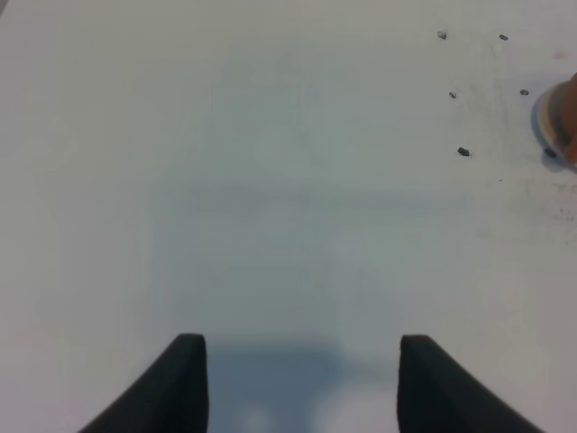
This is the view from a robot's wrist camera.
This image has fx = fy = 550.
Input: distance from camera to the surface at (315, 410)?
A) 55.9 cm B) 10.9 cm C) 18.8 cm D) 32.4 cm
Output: D
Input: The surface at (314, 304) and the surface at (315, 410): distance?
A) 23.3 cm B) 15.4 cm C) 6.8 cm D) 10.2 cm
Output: C
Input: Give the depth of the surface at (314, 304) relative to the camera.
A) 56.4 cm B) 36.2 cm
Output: B
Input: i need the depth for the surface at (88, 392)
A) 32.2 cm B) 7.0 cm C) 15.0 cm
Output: A
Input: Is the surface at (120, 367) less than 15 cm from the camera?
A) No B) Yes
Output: A
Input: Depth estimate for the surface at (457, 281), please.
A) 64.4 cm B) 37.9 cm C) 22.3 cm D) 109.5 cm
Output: B
